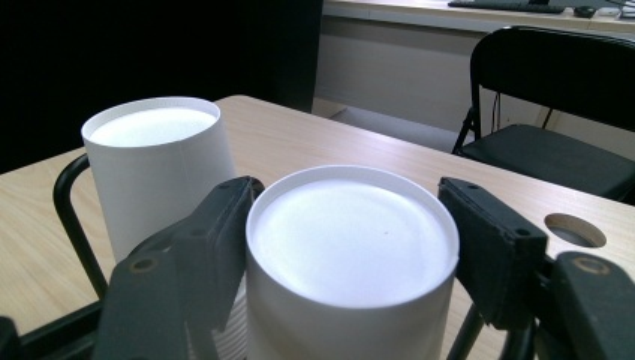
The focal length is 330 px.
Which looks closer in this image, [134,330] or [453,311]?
[134,330]

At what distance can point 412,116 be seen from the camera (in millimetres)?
1537

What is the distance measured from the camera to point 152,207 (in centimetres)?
12.5

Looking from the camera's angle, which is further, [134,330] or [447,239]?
[447,239]

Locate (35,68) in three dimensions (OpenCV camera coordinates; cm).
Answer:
(-65.8, -25.9, 75.5)

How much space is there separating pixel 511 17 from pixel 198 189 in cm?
141.2

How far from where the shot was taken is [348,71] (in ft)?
5.318

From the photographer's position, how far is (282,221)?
0.281 feet

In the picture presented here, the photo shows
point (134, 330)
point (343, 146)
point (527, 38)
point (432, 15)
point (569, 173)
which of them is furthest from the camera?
point (432, 15)

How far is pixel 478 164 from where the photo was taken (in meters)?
0.417

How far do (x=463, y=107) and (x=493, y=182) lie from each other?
44.56 inches

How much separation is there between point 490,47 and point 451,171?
0.556 meters

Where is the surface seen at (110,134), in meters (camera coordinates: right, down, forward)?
(-0.078, -0.017, 0.121)

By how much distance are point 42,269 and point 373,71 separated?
1.499 m

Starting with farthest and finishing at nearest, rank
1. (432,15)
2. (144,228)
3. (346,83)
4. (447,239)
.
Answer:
(346,83), (432,15), (144,228), (447,239)

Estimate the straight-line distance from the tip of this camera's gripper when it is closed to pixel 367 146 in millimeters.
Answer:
348

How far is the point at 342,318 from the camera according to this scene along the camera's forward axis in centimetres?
6.6

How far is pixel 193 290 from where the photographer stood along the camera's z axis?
69mm

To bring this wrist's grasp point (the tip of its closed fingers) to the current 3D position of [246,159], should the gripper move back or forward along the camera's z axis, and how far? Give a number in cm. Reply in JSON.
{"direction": "forward", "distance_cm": 30.0}

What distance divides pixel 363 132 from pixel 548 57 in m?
0.515

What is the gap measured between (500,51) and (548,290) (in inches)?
34.38

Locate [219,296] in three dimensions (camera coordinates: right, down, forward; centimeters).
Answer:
(-2.1, 2.6, 7.1)

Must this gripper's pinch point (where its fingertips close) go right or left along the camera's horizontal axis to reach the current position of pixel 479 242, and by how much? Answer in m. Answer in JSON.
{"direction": "right", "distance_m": 0.031}

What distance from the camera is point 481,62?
2.732 feet

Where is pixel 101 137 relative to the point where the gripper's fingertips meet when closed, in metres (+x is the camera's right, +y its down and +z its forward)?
(-0.089, -0.022, 0.007)

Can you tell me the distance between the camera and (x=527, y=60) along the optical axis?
0.736 m

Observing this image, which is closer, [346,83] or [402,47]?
[402,47]
